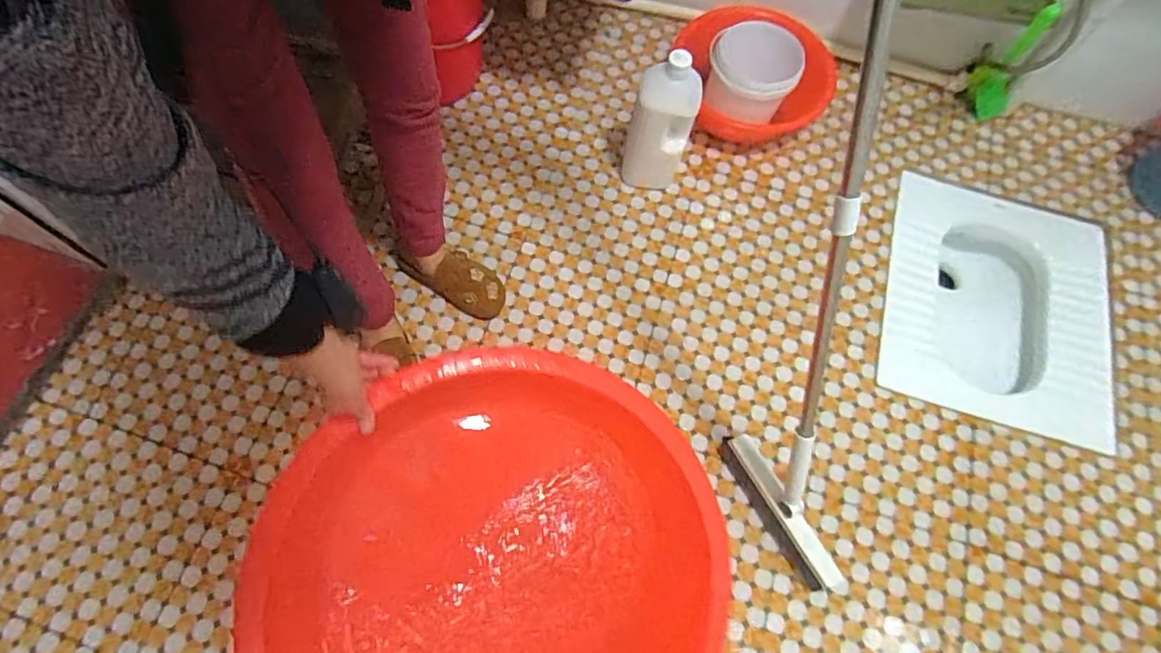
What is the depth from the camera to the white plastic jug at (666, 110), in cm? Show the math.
Opposite edges: (682, 49), (645, 189)
Real size parallel to the image plane ≈ 27.4 cm
Size in pixels = √((682 − 645)² + (189 − 49)²) = 145 px
Focal length ≈ 550 px
Depth = focal length × real size ÷ size in pixels = 550 × 27.4 ÷ 145 = 103.9 cm
